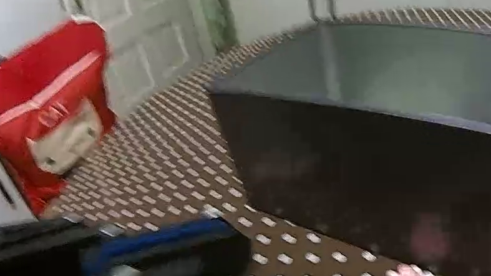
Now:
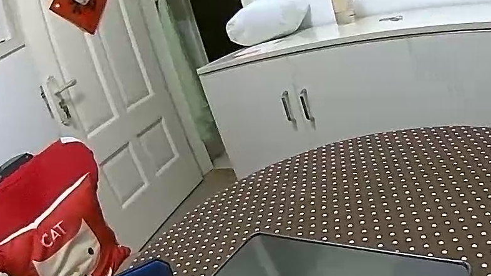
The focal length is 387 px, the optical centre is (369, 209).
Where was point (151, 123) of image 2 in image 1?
[164, 23]
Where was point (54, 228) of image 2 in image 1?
[56, 107]
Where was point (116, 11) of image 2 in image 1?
out of view
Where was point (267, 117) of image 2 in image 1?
[289, 15]
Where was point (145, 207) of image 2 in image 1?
hidden
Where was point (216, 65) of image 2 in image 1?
out of view
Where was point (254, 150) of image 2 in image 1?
hidden
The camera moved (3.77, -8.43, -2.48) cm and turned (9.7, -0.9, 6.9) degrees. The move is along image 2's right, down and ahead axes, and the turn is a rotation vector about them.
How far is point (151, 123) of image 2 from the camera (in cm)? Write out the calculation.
In image 1: (164, 23)
Lens distortion: too large to triangulate
Depth ≈ 187.7 cm
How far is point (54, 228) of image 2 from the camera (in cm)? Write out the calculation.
In image 1: (56, 107)
Lens distortion: too large to triangulate
Depth ≈ 73.4 cm
